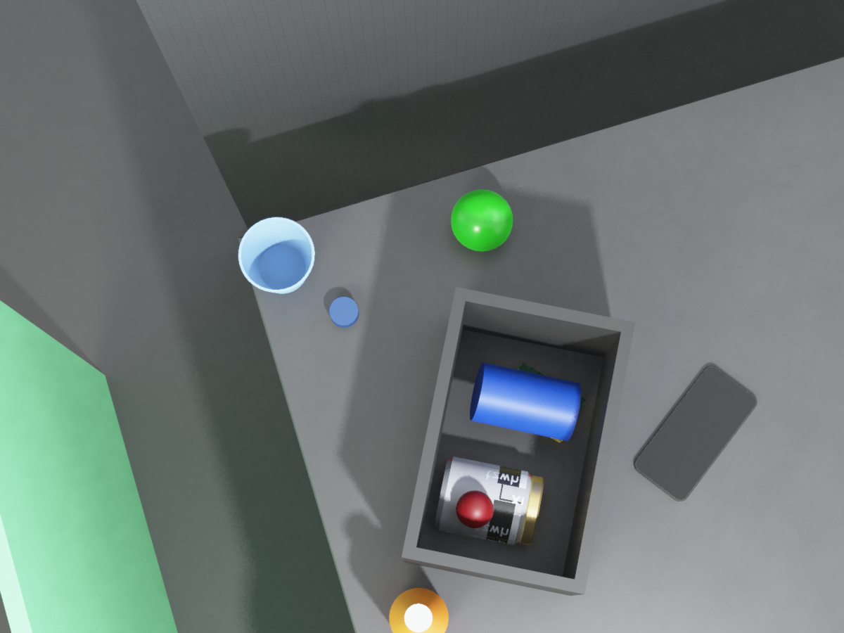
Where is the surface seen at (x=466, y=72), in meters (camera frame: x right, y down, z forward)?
(0.059, -0.322, 2.526)

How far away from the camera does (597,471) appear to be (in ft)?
6.800

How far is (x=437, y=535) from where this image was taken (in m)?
2.279

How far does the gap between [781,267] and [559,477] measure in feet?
1.224

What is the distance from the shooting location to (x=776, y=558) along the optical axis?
2.276 metres

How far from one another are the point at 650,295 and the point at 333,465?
0.434m

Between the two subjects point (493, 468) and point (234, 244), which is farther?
point (234, 244)

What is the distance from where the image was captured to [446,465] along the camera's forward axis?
222.4 centimetres

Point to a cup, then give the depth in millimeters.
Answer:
[276, 255], 2330 millimeters

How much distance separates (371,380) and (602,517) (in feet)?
1.054

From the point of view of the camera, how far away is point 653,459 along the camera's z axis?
2.286 metres

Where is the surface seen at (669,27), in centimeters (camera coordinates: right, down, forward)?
(33.6, -39.4, 261.4)

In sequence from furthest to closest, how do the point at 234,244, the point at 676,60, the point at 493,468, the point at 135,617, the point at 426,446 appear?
the point at 234,244, the point at 676,60, the point at 135,617, the point at 493,468, the point at 426,446

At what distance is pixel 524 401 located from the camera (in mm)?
2170

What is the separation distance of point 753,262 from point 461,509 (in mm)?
486

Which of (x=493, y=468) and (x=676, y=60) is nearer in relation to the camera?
(x=493, y=468)

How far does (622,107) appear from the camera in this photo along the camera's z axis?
9.857 ft

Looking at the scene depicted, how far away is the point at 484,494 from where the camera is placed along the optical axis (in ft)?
7.123

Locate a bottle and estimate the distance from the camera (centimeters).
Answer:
(418, 612), 206.1 centimeters
